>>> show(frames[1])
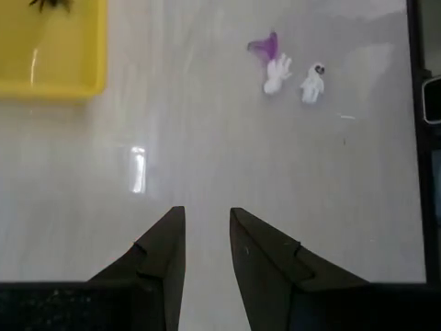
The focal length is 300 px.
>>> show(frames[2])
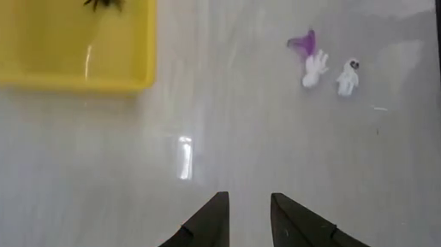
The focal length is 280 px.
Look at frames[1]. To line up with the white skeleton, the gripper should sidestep right.
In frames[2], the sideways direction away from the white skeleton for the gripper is left.
